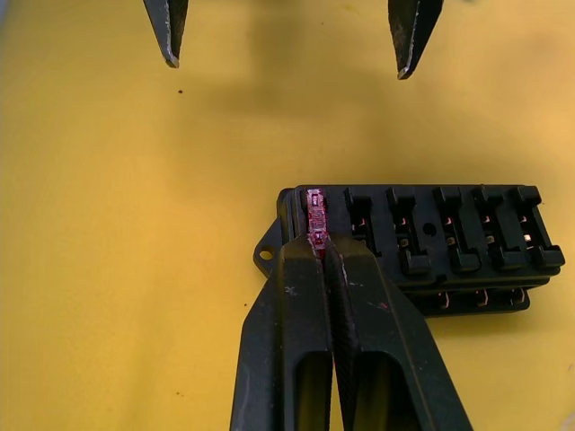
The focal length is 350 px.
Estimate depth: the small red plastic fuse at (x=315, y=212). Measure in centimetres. 11 centimetres
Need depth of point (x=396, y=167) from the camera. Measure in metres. 0.16 metres
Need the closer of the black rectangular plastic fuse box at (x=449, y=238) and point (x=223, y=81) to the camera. the black rectangular plastic fuse box at (x=449, y=238)
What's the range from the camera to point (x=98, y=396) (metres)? 0.11 metres
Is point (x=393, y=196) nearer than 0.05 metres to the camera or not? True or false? false
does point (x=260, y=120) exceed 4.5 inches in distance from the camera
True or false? true
